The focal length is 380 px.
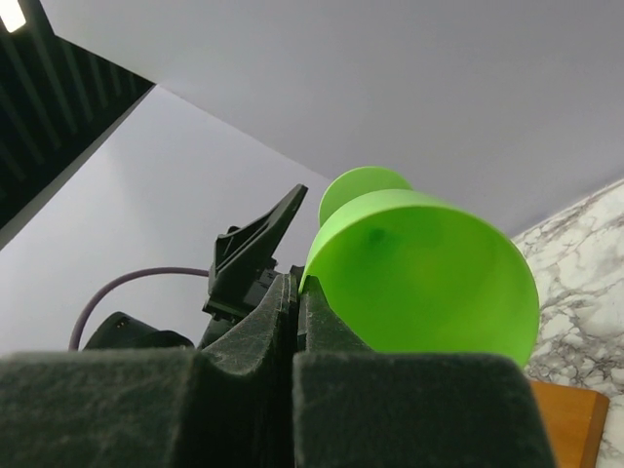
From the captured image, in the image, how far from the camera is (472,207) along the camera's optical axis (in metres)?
0.86

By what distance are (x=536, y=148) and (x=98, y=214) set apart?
865 mm

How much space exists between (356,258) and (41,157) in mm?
2959

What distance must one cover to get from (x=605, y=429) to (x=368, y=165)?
63.0cm

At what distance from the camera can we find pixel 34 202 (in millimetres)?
2407

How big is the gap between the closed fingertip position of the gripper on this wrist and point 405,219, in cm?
7.5

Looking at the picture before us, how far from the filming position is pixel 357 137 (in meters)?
0.83

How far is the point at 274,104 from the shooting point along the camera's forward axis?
842mm

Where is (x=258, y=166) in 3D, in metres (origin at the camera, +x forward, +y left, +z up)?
(0.947, 0.139, 0.175)

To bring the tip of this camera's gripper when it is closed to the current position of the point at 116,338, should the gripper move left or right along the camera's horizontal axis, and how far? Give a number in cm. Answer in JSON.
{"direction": "left", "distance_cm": 14.0}

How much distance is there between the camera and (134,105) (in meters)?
2.75

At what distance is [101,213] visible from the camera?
2.639ft

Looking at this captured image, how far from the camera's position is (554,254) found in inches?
27.44

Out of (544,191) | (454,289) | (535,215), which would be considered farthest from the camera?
(535,215)

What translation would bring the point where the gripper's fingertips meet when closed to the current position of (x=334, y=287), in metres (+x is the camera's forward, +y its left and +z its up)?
(0.039, -0.016, -0.005)

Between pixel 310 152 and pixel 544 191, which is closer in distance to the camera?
pixel 544 191

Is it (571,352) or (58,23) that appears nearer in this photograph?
(571,352)

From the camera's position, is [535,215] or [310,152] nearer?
[535,215]

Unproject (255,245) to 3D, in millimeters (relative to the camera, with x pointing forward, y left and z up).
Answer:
(242, 37, -5)

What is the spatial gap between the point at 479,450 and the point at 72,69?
9.950 feet

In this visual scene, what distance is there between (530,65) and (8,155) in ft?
9.13

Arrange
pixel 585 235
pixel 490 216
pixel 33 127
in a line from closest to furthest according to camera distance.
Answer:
pixel 585 235
pixel 490 216
pixel 33 127

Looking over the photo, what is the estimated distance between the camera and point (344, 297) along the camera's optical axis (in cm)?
18.9

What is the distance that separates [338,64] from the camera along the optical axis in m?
0.69

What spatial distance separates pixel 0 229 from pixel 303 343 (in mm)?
2928

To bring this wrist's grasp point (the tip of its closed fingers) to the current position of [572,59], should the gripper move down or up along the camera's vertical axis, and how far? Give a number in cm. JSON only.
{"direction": "up", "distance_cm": 26.7}

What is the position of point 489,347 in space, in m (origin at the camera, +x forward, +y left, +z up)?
(0.161, -0.074, -0.047)
